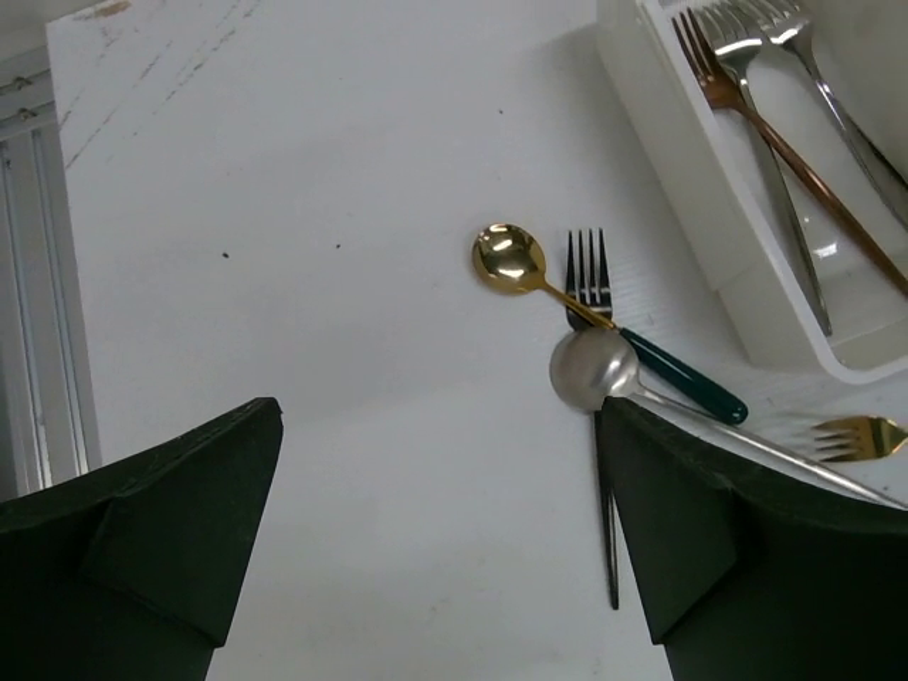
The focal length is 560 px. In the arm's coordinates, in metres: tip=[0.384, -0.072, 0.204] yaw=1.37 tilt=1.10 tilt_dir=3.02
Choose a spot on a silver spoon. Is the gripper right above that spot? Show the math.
Silver spoon: pixel (593, 369)
Spot straight below the gripper: (495, 440)
Gap right in the image ≈ 0.059 m
Gap up in the image ≈ 0.038 m
Image right, in the arm's axes = (cos(yaw), sin(yaw)) = (cos(1.37), sin(1.37)) = (0.199, 0.980)
Image up, in the arm's axes = (-sin(yaw), cos(yaw)) = (-0.980, 0.199)
Move = gap right · image right + gap up · image up = 0.059 · (0.199, 0.980) + 0.038 · (-0.980, 0.199) = (-0.025, 0.065) m
New position = tip + move = (0.384, -0.072) + (-0.025, 0.065) = (0.359, -0.007) m
Distance to move = √((-0.025)² + 0.065²) = 0.070 m
Lined up (within 0.02 m)? 0.070 ≥ 0.02, so no
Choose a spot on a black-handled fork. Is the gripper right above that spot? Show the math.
Black-handled fork: pixel (589, 277)
Spot straight below the gripper: (495, 440)
Gap right in the image ≈ 0.059 m
Gap up in the image ≈ 0.097 m
Image right, in the arm's axes = (cos(yaw), sin(yaw)) = (cos(1.37), sin(1.37)) = (0.199, 0.980)
Image up, in the arm's axes = (-sin(yaw), cos(yaw)) = (-0.980, 0.199)
Move = gap right · image right + gap up · image up = 0.059 · (0.199, 0.980) + 0.097 · (-0.980, 0.199) = (-0.083, 0.077) m
New position = tip + move = (0.384, -0.072) + (-0.083, 0.077) = (0.301, 0.005) m
Distance to move = √((-0.083)² + 0.077²) = 0.113 m
Lined up (within 0.02 m)? 0.113 ≥ 0.02, so no
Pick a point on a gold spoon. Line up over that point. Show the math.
Gold spoon: pixel (510, 257)
Spot straight below the gripper: (495, 440)
Gap right in the image ≈ 0.012 m
Gap up in the image ≈ 0.106 m
Image right, in the arm's axes = (cos(yaw), sin(yaw)) = (cos(1.37), sin(1.37)) = (0.199, 0.980)
Image up, in the arm's axes = (-sin(yaw), cos(yaw)) = (-0.980, 0.199)
Move = gap right · image right + gap up · image up = 0.012 · (0.199, 0.980) + 0.106 · (-0.980, 0.199) = (-0.101, 0.033) m
New position = tip + move = (0.384, -0.072) + (-0.101, 0.033) = (0.283, -0.039) m
Distance to move = √((-0.101)² + 0.033²) = 0.106 m
Lined up before moving (within 0.02 m)? 0.106 ≥ 0.02, so no
